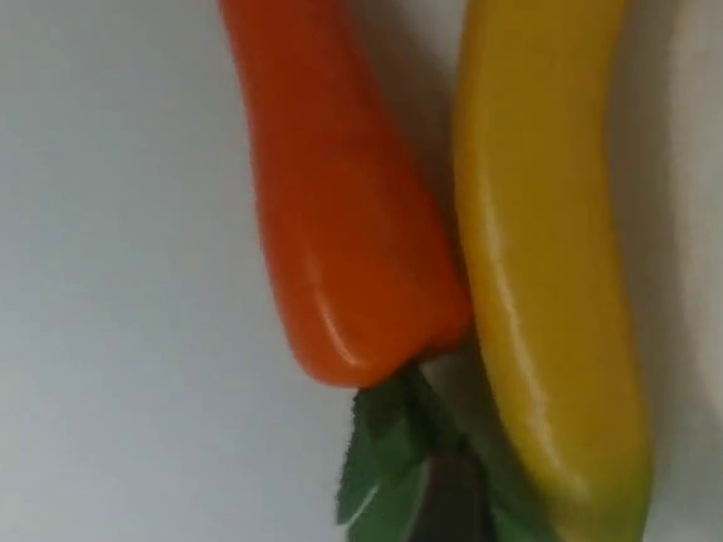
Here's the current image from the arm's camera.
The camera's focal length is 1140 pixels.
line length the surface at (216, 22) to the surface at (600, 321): 123 millimeters
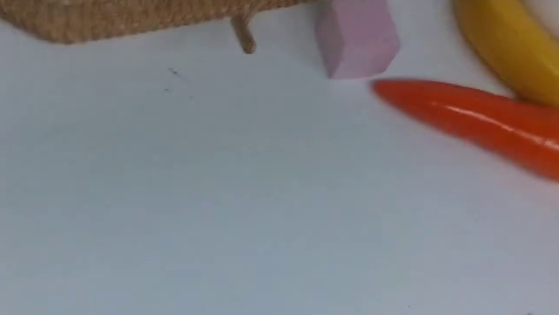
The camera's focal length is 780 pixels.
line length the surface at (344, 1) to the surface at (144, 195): 168 millimeters
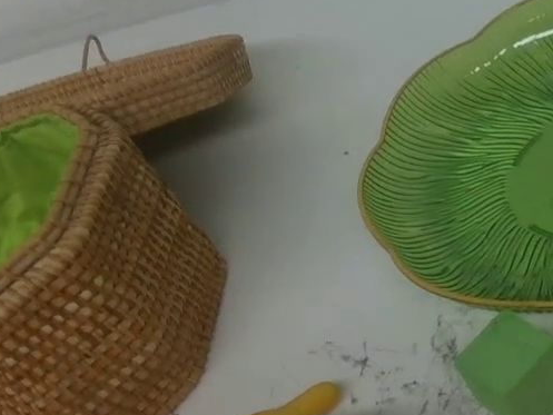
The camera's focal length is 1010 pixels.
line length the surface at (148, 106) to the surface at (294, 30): 197 millimeters
